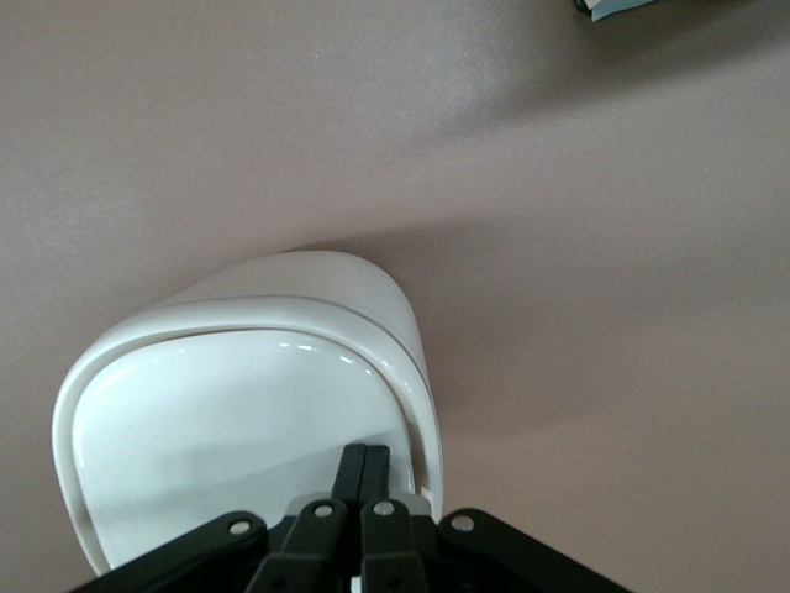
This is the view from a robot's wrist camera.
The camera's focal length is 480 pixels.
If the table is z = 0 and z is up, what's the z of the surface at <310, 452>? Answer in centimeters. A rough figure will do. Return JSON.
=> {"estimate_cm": 13}
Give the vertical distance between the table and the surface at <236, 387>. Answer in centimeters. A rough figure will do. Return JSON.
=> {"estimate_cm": 13}
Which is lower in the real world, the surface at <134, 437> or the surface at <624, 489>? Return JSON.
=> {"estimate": "surface at <624, 489>"}
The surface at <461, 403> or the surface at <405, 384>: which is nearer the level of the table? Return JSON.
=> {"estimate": "surface at <461, 403>"}
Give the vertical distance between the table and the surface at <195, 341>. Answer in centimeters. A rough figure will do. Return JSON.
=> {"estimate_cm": 13}
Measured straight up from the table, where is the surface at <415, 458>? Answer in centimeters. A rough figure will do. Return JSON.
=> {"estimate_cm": 12}
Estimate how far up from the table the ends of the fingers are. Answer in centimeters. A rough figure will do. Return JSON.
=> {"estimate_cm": 12}
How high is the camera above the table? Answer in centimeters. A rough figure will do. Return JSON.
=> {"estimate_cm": 26}
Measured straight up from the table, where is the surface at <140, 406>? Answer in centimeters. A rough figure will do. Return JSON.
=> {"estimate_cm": 13}
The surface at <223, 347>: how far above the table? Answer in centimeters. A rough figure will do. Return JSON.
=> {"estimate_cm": 13}
